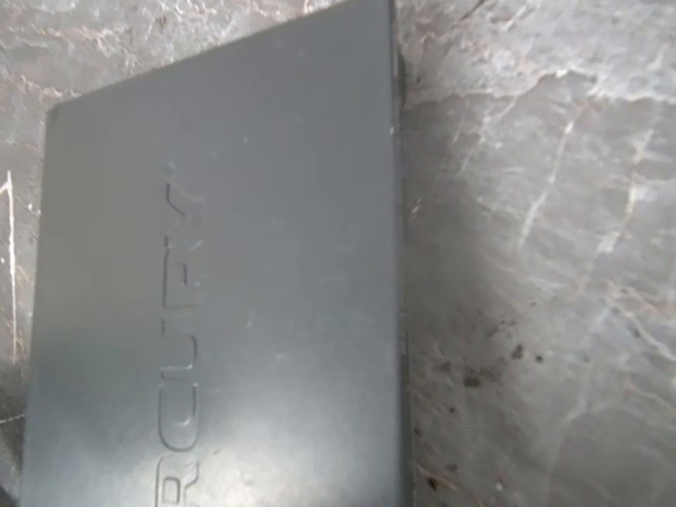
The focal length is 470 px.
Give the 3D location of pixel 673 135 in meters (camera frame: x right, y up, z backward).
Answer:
(0.064, 0.021, -0.098)

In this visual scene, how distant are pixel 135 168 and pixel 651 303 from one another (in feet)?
0.384

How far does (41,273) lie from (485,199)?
0.116 metres

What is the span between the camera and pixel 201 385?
0.323 feet

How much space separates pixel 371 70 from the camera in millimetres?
98

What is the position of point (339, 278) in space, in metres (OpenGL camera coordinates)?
(0.000, -0.005, -0.091)

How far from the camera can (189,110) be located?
11.6 cm

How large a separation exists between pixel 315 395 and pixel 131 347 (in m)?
0.049

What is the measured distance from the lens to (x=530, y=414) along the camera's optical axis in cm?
9.6

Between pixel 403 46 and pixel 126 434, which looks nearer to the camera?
pixel 126 434

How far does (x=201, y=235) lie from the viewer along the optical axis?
10.7cm

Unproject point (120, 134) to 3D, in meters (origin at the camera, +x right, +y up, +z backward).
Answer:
(-0.057, 0.029, -0.123)

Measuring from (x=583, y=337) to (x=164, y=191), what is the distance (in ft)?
0.319

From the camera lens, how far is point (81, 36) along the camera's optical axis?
0.177m

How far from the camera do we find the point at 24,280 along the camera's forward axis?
166 millimetres

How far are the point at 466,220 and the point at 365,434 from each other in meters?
0.051

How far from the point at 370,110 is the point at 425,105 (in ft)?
0.091

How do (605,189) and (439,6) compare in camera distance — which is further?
(439,6)

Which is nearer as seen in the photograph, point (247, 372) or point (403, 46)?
point (247, 372)

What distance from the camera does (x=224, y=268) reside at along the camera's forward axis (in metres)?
0.103

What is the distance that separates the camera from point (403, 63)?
12.3cm
